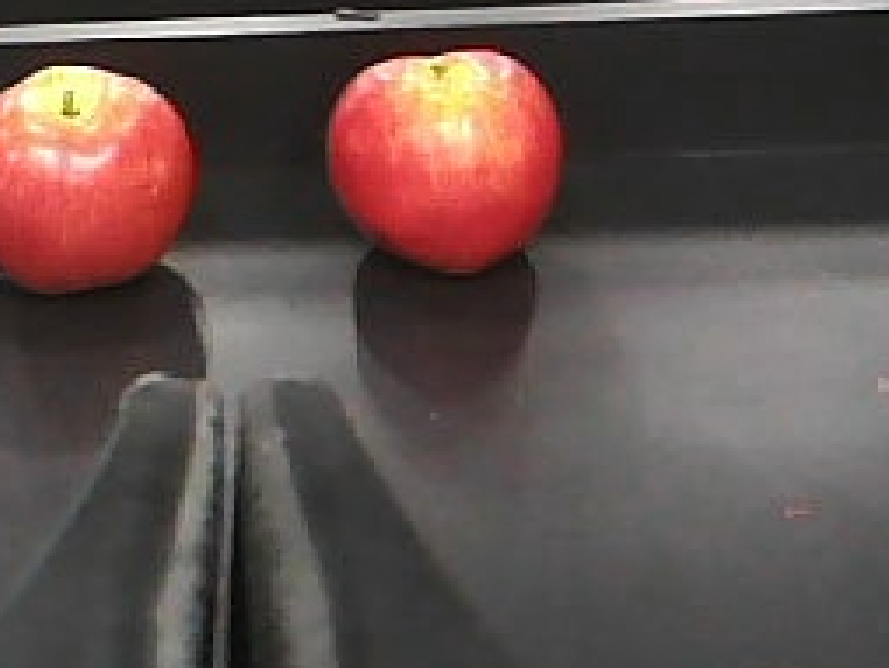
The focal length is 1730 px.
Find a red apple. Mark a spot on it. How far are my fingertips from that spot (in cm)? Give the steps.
Where the fingertips would meet: pixel (224, 510), depth ≈ 12.0 cm
Red apple: pixel (75, 173), depth ≈ 68.1 cm
Ahead = object depth − fingertip depth = 68.1 − 12.0 = 56.1 cm
Right of the fingertips ≈ -5.8 cm
Down from the fingertips ≈ 0.7 cm
Straight-line distance = √(ahead² + right² + down²) = √(56.1² + (-5.8)² + 0.7²) = 56.4 cm
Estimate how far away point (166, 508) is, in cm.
9.6
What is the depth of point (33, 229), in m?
0.684
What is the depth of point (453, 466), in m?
0.593
